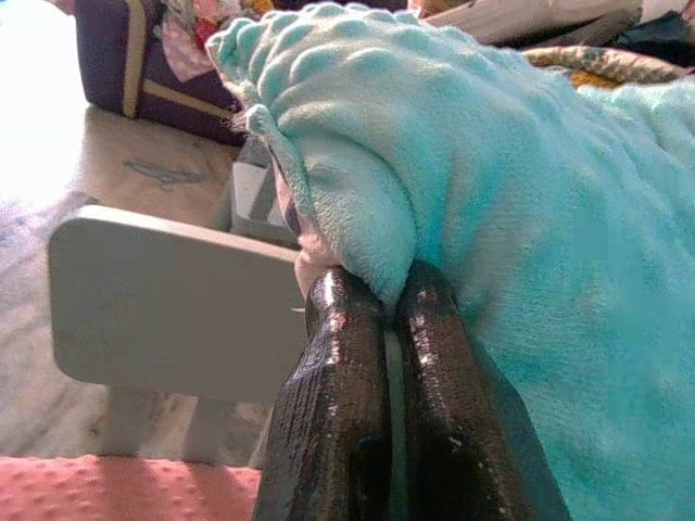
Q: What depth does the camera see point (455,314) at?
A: ~80 millimetres.
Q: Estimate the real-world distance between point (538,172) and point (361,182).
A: ~41 millimetres.
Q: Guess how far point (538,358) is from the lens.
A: ~96 millimetres.
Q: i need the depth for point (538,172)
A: ~100 millimetres.
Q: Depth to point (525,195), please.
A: ~98 millimetres.
